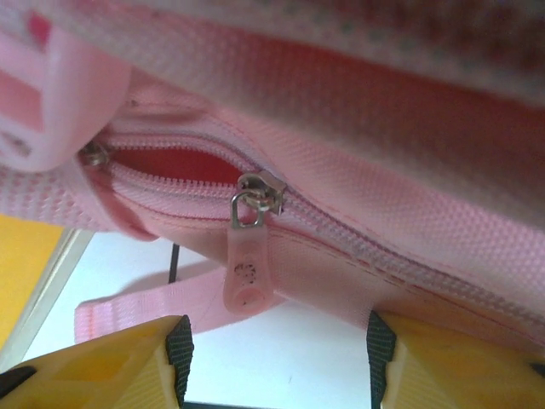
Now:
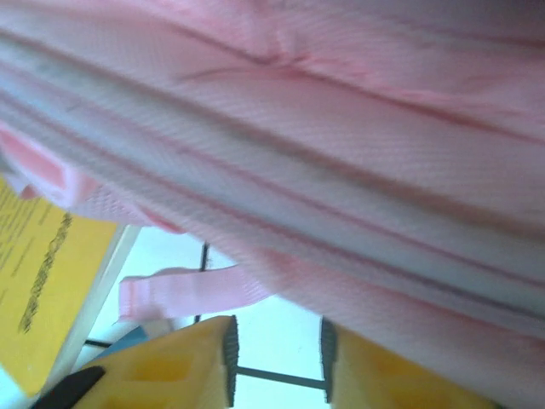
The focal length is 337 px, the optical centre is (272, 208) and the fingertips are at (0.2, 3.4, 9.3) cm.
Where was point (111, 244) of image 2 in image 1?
[55, 258]
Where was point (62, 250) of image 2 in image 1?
out of view
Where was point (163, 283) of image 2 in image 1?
[130, 304]
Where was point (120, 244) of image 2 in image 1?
[67, 257]
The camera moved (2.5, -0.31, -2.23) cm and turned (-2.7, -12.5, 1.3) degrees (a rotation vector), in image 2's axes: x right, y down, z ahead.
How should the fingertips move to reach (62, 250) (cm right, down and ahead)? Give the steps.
In image 1: out of view, so can't triangulate
Depth ≈ 22.7 cm
Right of the camera ≈ -14.3 cm
Down from the camera ≈ 2.9 cm
From the fingertips = (right, down, depth) − fingertips = (-14.3, 2.9, 22.7) − (0.2, 3.4, 9.3) = (-14.5, -0.5, 13.4) cm
If I closed now, would that point be between the fingertips? no
